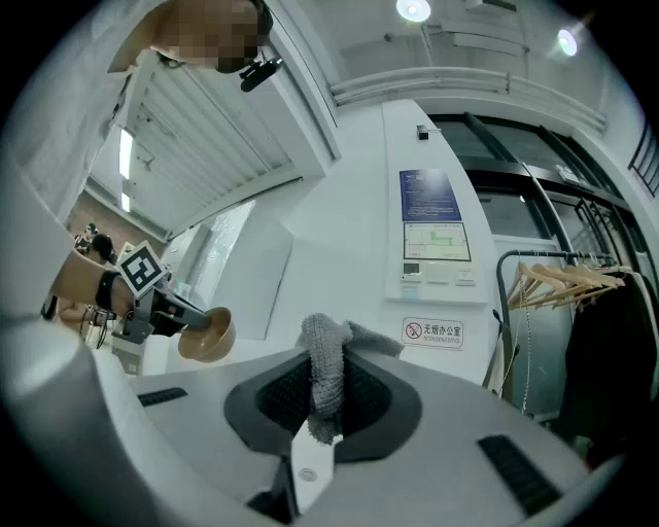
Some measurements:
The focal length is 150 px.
Tell me how far into the scene the spot at column 201, row 348 sits, measured from the camera. Use inches. -> 8.7 in
Tell me how far into the scene the spot at column 346, row 139 sits, measured from the camera. Use inches. -> 64.4 in
Tell me how far into the scene the grey cloth near column 328, row 360 sits, measured from the camera. Use inches. -> 3.2 in
Tell me how far into the scene the spot at column 264, row 288 sits, measured from the camera. Use inches. -> 31.7 in
Tell me how far into the scene the spot at column 379, row 181 sits, measured from the camera. Use inches. -> 40.2 in
Tell me how far into the scene the spot at column 340, row 286 sits, measured from the camera. Use inches. -> 30.2 in
Am I right that the spot at column 192, row 261 is closer to the camera than the spot at column 242, row 321, or not? Yes or no? -> No
If you measured straight from the grey cloth near column 328, row 360 to the spot at column 340, row 286 with a ruler, what would you get? Use inches. -> 27.2 in
